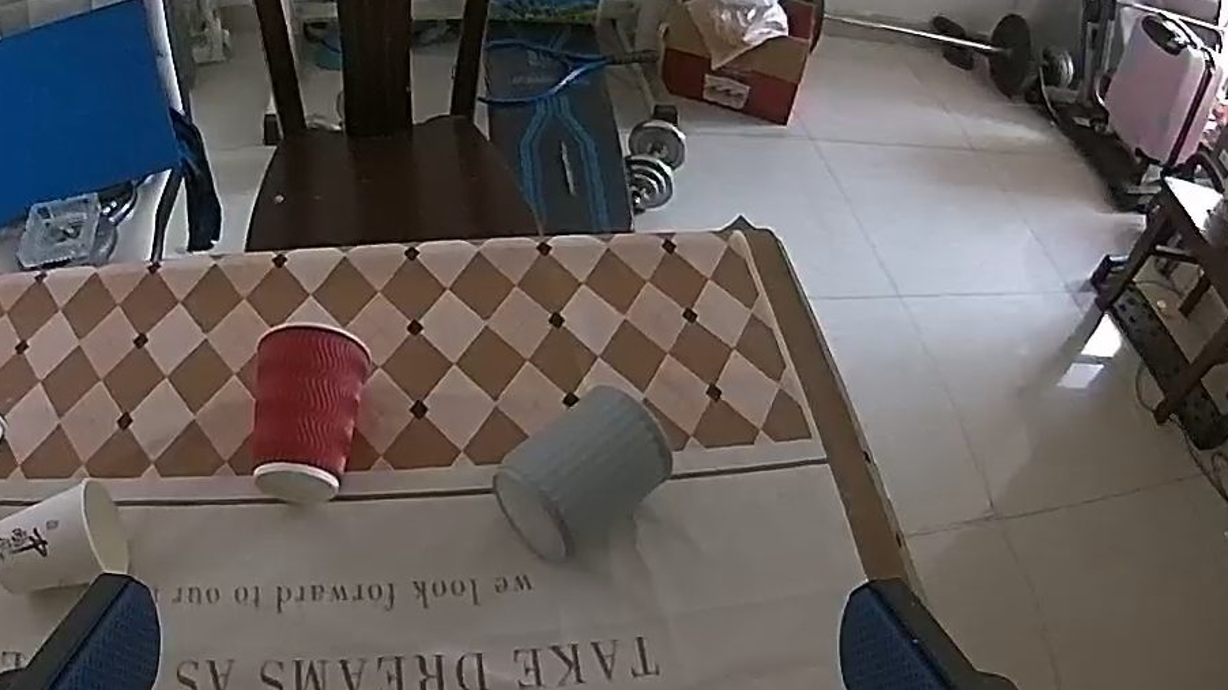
For the grey cup at column 583, row 470 to have a larger x coordinate than the red ribbed cup at column 308, row 411, which way must the x-axis increase across the image: right or left? right
Imagine a barrier running down the left edge of the frame. Which would be nearer to it sideways, the red ribbed cup at column 308, row 411 or the grey cup at column 583, row 470? the red ribbed cup
